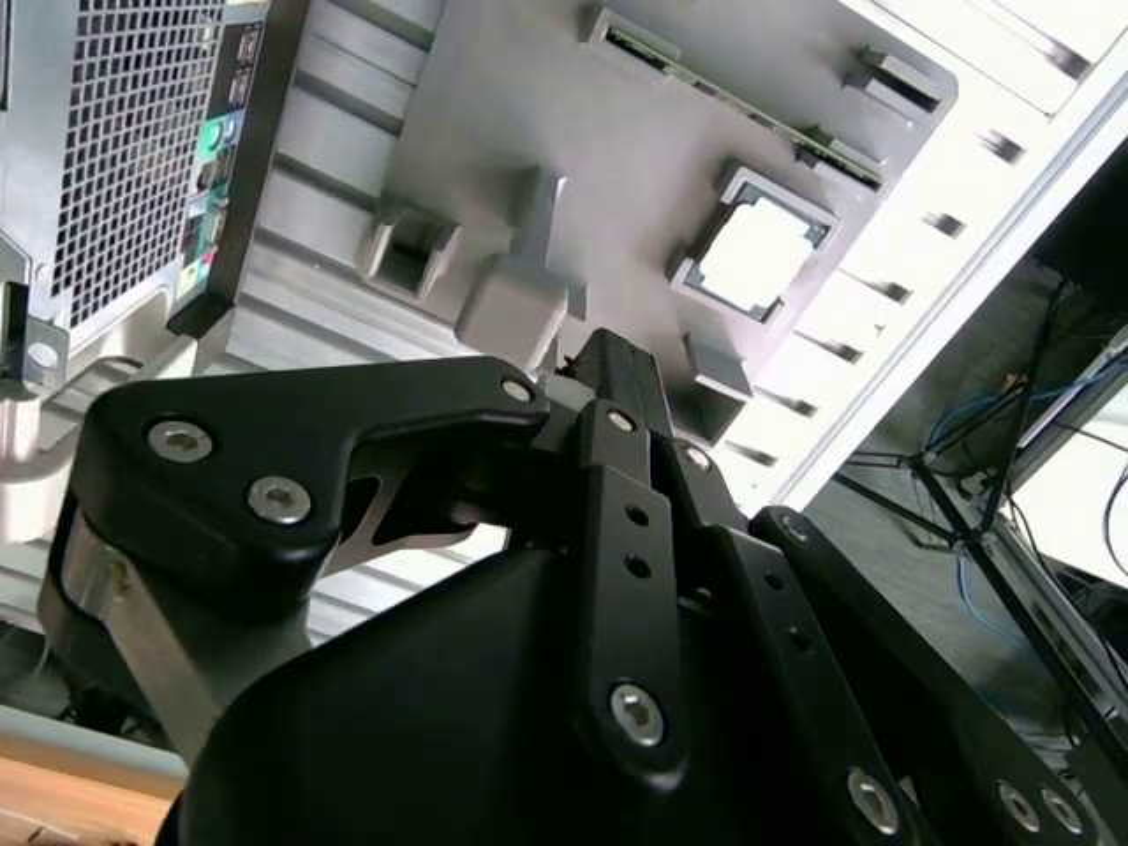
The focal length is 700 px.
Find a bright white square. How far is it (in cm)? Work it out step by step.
Position in the image: (758, 254)
Edge pixels: (728, 300), (785, 211)
Span in the image = sqrt((785 - 728)**2 + (300 - 211)**2) = 106 px
Actual span ~ 4.8 cm
Distance from the camera = focal length * actual span / span in the image = 700 * 4.8 / 106 = 31.7 cm
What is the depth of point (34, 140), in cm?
17.8
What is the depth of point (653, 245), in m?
0.35
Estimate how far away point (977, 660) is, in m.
1.74
